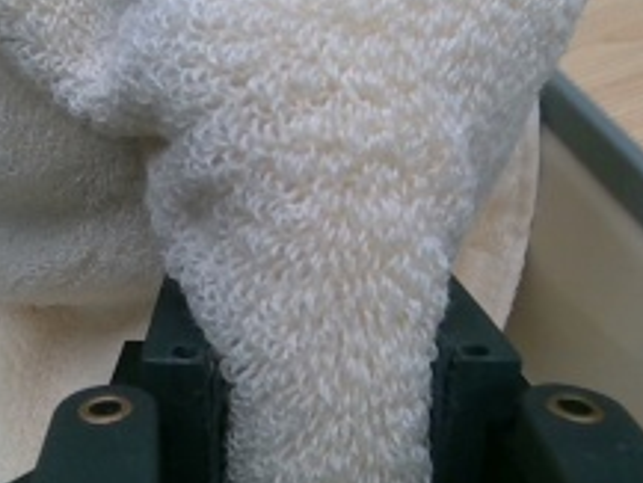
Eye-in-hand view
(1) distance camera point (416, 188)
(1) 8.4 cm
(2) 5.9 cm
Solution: (1) 8.4 cm
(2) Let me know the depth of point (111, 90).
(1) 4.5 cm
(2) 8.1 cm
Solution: (2) 8.1 cm
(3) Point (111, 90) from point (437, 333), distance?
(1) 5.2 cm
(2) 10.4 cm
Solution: (1) 5.2 cm
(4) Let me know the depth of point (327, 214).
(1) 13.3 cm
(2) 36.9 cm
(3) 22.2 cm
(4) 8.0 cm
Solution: (4) 8.0 cm
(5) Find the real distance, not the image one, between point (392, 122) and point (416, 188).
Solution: 0.9 cm
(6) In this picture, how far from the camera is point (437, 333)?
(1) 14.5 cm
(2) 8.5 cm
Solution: (2) 8.5 cm
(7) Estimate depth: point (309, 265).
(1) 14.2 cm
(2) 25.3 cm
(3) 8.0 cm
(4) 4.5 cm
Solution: (3) 8.0 cm
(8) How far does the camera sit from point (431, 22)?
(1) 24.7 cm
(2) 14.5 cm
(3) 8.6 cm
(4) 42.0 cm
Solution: (3) 8.6 cm
